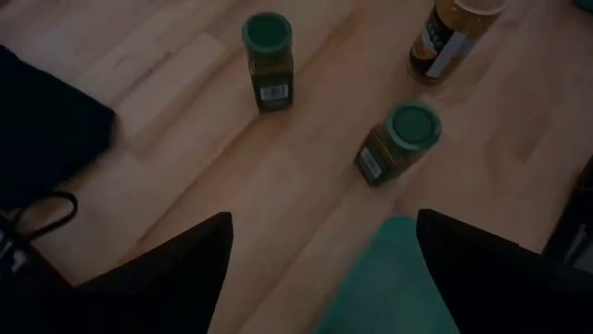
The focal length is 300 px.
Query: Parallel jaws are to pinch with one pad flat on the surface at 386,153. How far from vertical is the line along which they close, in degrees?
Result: 87°.
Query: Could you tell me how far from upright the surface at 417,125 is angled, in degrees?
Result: 88°.
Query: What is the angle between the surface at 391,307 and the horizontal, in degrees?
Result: 0°.
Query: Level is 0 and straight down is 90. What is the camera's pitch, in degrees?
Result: 73°.
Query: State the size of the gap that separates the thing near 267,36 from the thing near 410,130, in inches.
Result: 3.7 in.
